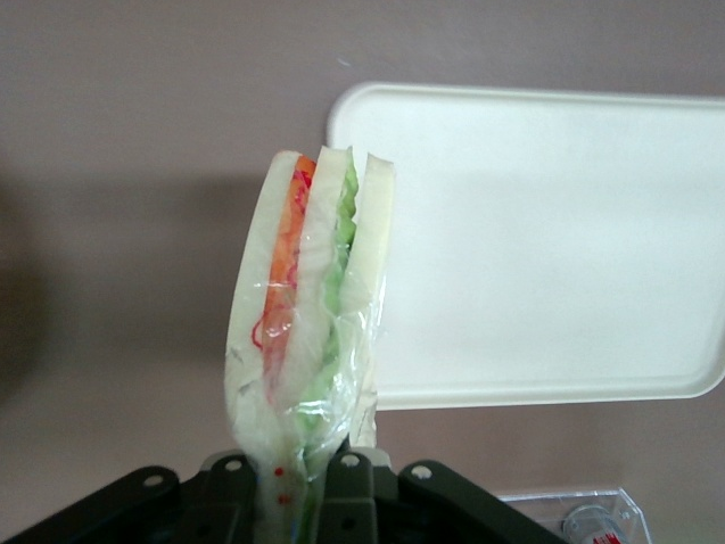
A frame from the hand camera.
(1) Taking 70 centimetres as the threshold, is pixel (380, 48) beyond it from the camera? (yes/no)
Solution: no
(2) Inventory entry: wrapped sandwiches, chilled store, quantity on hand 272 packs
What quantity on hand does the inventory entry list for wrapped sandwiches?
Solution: 272 packs
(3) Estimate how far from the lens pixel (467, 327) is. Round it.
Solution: 38 centimetres
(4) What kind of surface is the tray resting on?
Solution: A plain greyish-brown surface
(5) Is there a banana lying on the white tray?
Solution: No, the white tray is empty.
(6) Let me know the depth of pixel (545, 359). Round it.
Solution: 40 centimetres
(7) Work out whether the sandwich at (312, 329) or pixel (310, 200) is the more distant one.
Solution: pixel (310, 200)
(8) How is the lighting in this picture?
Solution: Rather dim, with soft shadows
